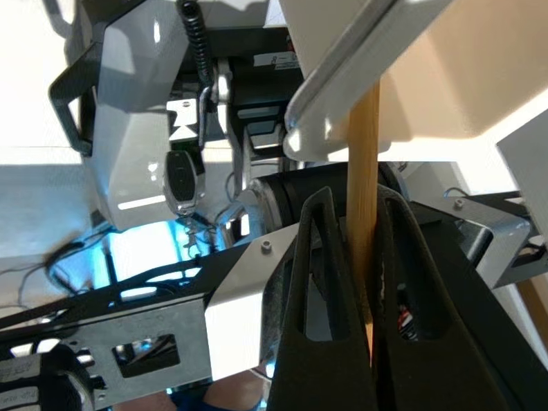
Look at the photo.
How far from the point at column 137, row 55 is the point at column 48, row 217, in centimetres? 87.8 centimetres
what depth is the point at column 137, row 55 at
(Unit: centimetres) 52.0 centimetres
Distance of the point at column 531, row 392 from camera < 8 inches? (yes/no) No
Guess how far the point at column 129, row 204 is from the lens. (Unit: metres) 0.788 metres
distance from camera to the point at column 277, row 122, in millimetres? 757 millimetres
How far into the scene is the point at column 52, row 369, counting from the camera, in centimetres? 36.9 centimetres
